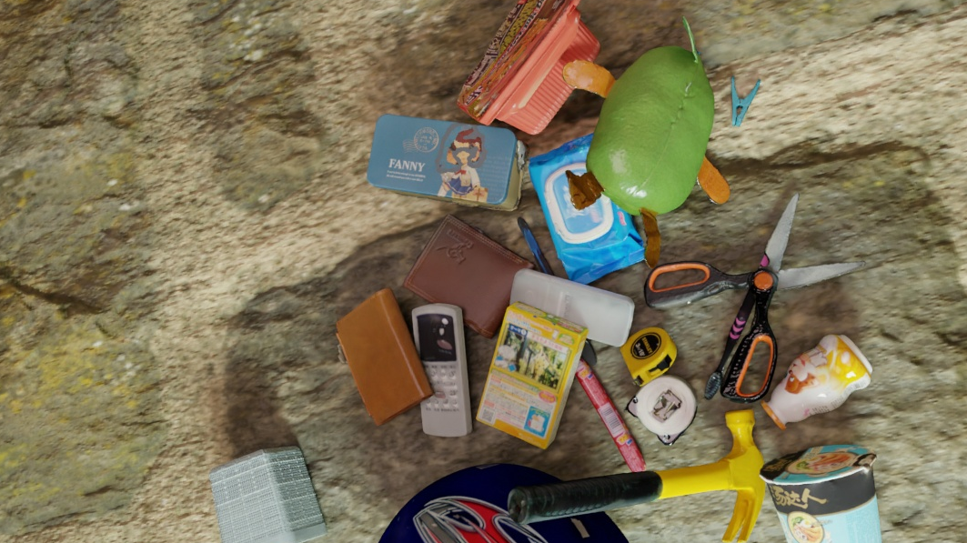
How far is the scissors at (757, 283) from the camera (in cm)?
86.4
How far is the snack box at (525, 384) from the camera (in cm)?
89.9
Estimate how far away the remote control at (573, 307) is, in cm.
89.6
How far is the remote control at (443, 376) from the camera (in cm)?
92.9
